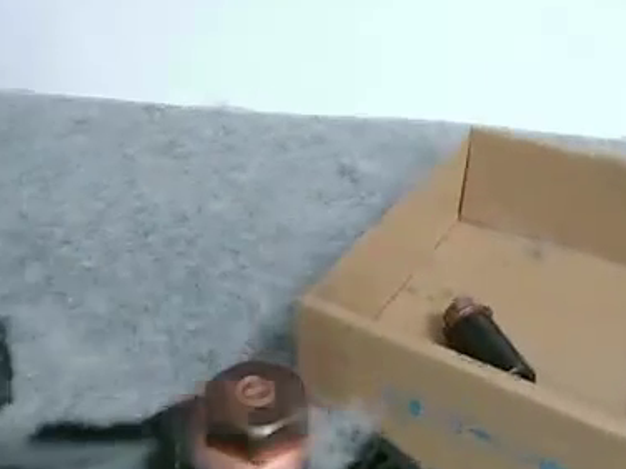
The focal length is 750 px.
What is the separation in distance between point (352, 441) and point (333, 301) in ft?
0.514

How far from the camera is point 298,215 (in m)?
0.392

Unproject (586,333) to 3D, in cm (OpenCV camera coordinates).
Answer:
(11.0, 4.0, 30.3)

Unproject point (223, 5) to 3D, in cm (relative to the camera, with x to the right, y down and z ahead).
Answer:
(-5.4, -13.8, 46.0)

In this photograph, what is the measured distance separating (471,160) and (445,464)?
15.9 cm

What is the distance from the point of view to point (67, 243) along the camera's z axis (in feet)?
1.238

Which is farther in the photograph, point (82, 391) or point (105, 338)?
point (105, 338)

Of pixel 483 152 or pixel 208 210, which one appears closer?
pixel 483 152

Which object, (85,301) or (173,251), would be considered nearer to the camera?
(85,301)

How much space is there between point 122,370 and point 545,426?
166mm

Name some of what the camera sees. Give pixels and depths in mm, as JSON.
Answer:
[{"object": "box", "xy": [526, 441], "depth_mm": 215}]

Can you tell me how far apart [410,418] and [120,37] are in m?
0.347

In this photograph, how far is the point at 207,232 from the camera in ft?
1.254

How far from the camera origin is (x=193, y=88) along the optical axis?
1.621ft

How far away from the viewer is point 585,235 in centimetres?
33.9

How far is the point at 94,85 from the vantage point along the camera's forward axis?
510 millimetres

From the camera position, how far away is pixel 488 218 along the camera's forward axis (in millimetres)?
362

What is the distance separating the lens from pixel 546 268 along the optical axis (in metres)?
0.340
